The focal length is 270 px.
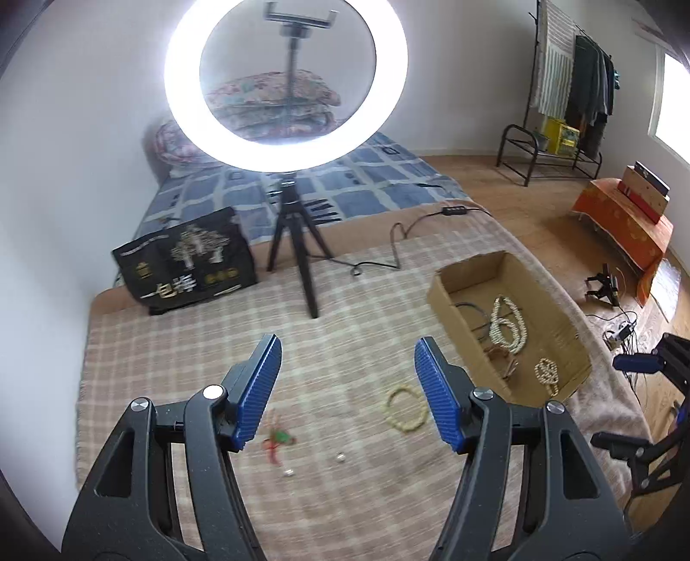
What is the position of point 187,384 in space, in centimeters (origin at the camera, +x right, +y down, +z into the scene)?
(-22.8, 16.1, 30.8)

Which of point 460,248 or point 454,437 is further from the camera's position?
point 460,248

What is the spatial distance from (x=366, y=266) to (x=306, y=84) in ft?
2.515

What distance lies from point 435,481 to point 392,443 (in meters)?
0.074

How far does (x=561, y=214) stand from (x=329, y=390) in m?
1.741

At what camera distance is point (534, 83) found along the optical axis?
108.9cm

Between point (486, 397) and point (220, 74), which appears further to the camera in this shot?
point (220, 74)

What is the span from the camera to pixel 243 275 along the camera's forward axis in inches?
16.65

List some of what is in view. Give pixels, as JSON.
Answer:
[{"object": "bracelet", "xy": [406, 408]}]

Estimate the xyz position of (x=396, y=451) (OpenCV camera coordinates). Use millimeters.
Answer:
(59, 209, 256)

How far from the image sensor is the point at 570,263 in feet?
3.059

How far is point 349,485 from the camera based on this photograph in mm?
227

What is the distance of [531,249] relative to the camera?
3.292 ft

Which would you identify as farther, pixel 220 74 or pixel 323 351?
pixel 220 74

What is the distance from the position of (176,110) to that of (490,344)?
49.7cm

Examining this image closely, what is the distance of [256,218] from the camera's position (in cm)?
61.7

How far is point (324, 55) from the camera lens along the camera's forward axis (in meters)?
1.086

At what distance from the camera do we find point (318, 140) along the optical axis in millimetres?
281
